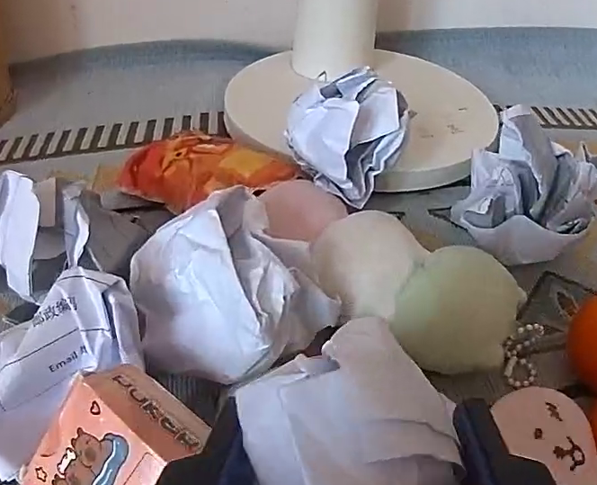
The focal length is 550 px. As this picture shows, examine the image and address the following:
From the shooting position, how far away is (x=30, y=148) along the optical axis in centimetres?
29.3

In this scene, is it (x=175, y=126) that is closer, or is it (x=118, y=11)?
(x=175, y=126)

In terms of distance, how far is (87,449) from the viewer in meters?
0.117

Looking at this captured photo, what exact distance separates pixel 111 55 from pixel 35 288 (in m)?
0.250

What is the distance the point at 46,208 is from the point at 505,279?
6.09 inches

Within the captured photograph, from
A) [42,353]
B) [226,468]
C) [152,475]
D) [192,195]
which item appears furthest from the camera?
[192,195]

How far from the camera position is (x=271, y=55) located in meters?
0.380

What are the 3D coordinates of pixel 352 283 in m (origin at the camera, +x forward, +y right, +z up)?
(0.183, 0.018, -0.014)

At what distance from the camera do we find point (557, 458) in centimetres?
12.7

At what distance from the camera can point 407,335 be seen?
17.4 centimetres

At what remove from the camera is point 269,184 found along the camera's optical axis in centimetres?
22.4

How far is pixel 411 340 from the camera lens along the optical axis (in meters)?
0.173

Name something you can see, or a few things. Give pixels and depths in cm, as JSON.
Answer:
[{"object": "pink box", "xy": [107, 447], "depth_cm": 11.6}, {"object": "crumpled white paper ball", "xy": [358, 469], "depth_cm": 9.1}]

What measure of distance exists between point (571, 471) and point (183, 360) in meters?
0.114

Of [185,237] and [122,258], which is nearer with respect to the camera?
[185,237]

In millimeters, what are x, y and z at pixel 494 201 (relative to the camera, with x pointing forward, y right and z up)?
(205, 76, 17)

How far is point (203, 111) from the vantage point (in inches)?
12.69

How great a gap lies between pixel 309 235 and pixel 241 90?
14.4 cm
